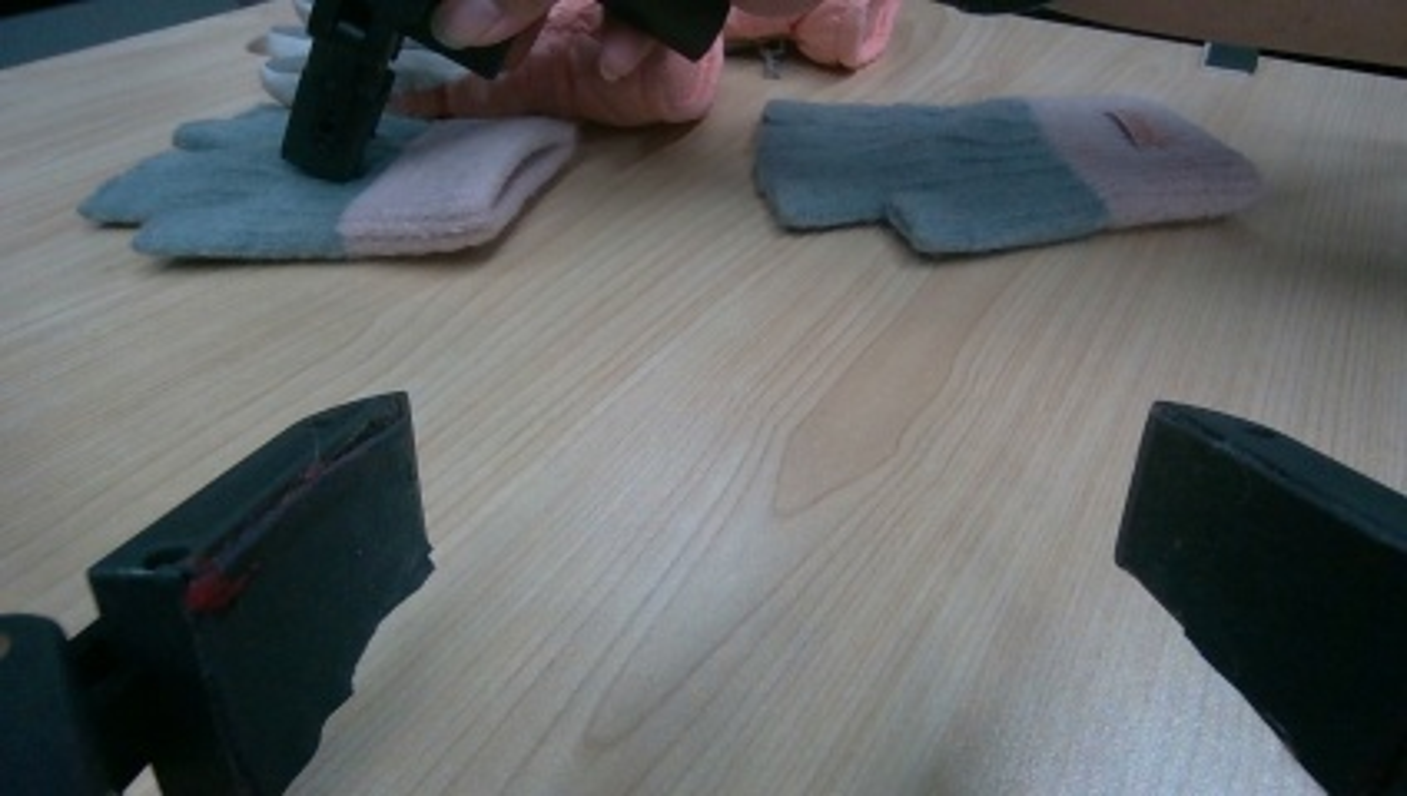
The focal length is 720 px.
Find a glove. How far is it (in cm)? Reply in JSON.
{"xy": [993, 174], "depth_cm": 24.2}
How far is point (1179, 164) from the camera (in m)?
0.24
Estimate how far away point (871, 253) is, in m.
0.23
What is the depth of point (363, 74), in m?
0.21
